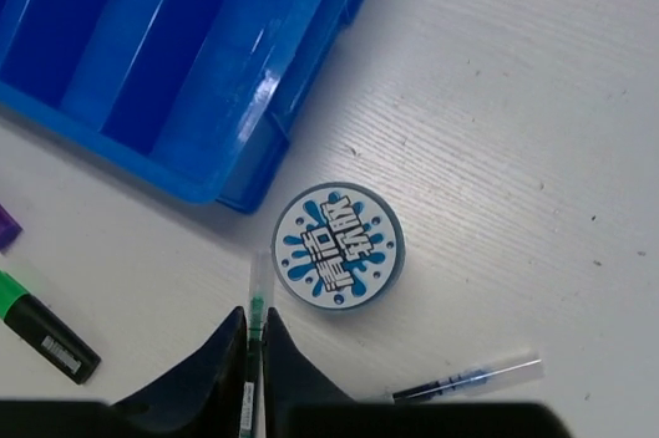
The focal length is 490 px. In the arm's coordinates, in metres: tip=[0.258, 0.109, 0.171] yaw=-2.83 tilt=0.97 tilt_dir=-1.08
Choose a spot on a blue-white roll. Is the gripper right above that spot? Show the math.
Blue-white roll: at (338, 244)
Where the gripper would land: (308, 309)
Offset right in the picture ≈ 0.014 m
Offset up in the picture ≈ 0.031 m
Picture right, in the arm's axes = (cos(yaw), sin(yaw)) = (cos(-2.83), sin(-2.83)) = (-0.952, -0.307)
Picture up, in the arm's axes = (-sin(yaw), cos(yaw)) = (0.307, -0.952)
Move = offset right × picture right + offset up × picture up = 0.014 × (-0.952, -0.307) + 0.031 × (0.307, -0.952) = (-0.004, -0.034) m
Goal = tip + move = (0.258, 0.109) + (-0.004, -0.034) = (0.254, 0.075) m
Distance to move = √((-0.004)² + (-0.034)²) = 0.034 m
Lined up (within 0.02 m)? 0.034 ≥ 0.02, so no
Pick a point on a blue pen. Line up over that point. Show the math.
Blue pen: at (462, 381)
Where the gripper would land: (308, 309)
Offset right in the picture ≈ 0.079 m
Offset up in the picture ≈ -0.042 m
Picture right, in the arm's axes = (cos(yaw), sin(yaw)) = (cos(-2.83), sin(-2.83)) = (-0.952, -0.307)
Picture up, in the arm's axes = (-sin(yaw), cos(yaw)) = (0.307, -0.952)
Move = offset right × picture right + offset up × picture up = 0.079 × (-0.952, -0.307) + (-0.042) × (0.307, -0.952) = (-0.088, 0.016) m
Goal = tip + move = (0.258, 0.109) + (-0.088, 0.016) = (0.170, 0.125) m
Distance to move = √((-0.088)² + 0.016²) = 0.089 m
Lined up to begin with (within 0.02 m)? 0.089 ≥ 0.02, so no
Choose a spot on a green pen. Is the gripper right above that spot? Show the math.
Green pen: at (257, 279)
Where the gripper would land: (308, 309)
Offset right in the picture ≈ -0.046 m
Offset up in the picture ≈ 0.017 m
Picture right, in the arm's axes = (cos(yaw), sin(yaw)) = (cos(-2.83), sin(-2.83)) = (-0.952, -0.307)
Picture up, in the arm's axes = (-sin(yaw), cos(yaw)) = (0.307, -0.952)
Move = offset right × picture right + offset up × picture up = -0.046 × (-0.952, -0.307) + 0.017 × (0.307, -0.952) = (0.049, -0.002) m
Goal = tip + move = (0.258, 0.109) + (0.049, -0.002) = (0.307, 0.107) m
Distance to move = √(0.049² + (-0.002)²) = 0.049 m
Lined up (within 0.02 m)? 0.049 ≥ 0.02, so no
